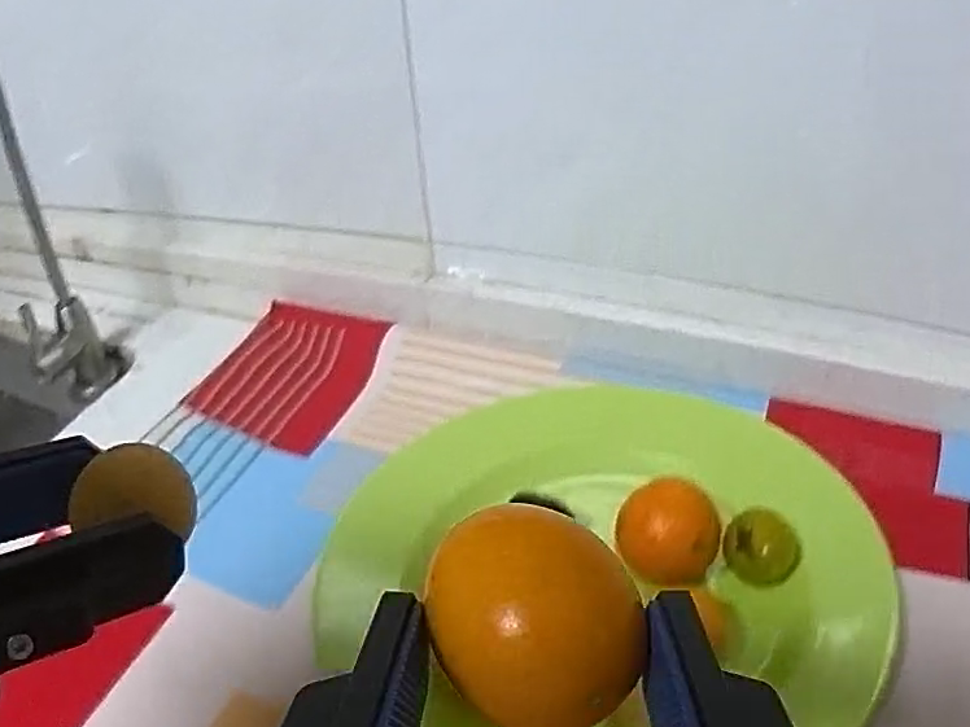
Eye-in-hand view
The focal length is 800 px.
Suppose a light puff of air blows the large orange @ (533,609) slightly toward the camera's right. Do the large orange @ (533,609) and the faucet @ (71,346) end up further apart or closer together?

further apart

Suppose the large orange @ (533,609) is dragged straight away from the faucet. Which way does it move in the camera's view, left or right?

right

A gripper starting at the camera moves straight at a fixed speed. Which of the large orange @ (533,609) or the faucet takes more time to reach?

the faucet

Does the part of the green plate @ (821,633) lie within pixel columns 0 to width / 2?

no

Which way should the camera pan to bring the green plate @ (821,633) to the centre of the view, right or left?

right

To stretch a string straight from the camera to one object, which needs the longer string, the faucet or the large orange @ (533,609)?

the faucet

